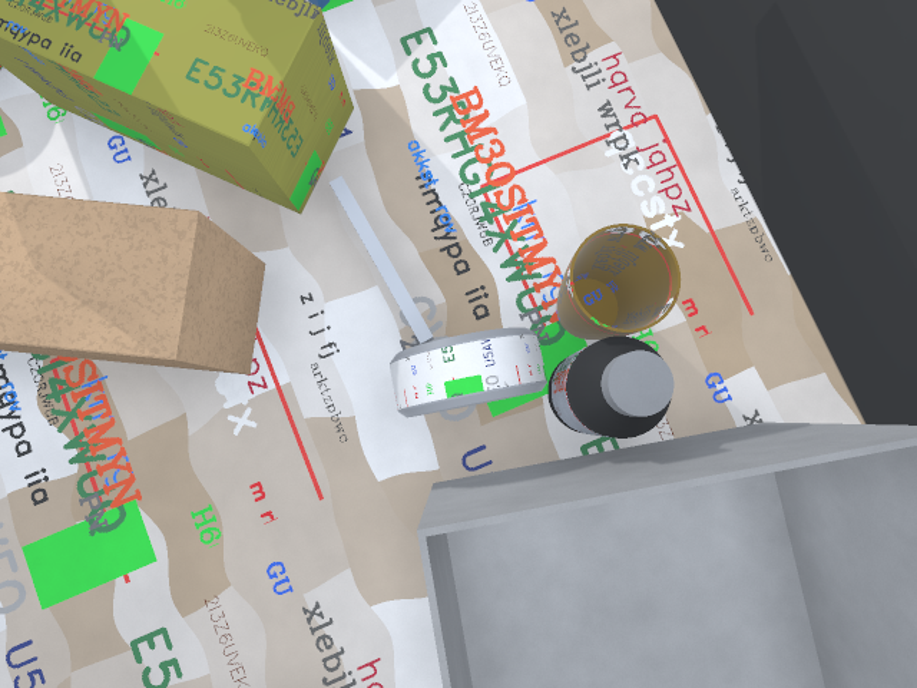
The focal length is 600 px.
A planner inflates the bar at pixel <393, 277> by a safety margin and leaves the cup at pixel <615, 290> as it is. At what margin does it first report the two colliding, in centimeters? 7.8cm
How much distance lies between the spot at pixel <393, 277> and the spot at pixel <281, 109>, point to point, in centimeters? 11.5cm
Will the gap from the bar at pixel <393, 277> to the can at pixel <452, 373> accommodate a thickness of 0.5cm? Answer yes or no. Yes
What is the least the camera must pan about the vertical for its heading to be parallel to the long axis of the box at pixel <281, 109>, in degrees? 67 degrees
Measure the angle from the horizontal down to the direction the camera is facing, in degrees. 83 degrees
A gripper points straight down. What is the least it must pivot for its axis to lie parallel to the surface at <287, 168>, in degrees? 0 degrees
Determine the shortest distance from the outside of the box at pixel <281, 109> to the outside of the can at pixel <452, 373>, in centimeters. 11.8cm
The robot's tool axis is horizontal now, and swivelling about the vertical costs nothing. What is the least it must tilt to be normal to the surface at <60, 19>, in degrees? 90 degrees
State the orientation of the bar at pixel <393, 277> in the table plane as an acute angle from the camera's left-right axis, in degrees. 60 degrees
